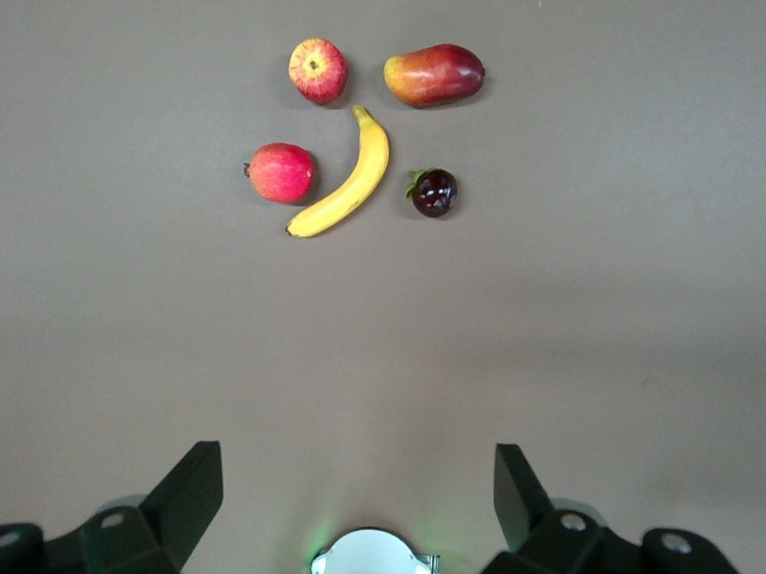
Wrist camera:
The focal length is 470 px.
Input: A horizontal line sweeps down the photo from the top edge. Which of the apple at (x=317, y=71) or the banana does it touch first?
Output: the apple
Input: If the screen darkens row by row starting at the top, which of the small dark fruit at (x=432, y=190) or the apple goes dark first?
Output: the apple
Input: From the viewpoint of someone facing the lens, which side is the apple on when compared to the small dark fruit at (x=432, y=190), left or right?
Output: right
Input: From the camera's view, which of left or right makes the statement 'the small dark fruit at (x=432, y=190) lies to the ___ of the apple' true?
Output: right
